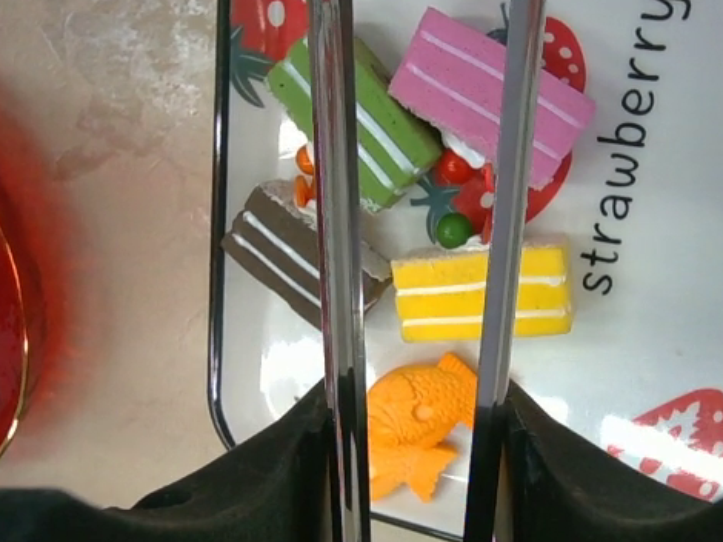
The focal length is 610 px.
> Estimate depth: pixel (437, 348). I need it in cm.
25.5 centimeters
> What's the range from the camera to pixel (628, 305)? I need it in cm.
22.6 centimeters
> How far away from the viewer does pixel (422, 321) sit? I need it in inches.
9.0 inches
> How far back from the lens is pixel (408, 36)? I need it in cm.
23.5 centimeters
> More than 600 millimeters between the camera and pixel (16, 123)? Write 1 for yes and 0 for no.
0
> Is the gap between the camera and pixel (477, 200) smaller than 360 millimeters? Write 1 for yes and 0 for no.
1
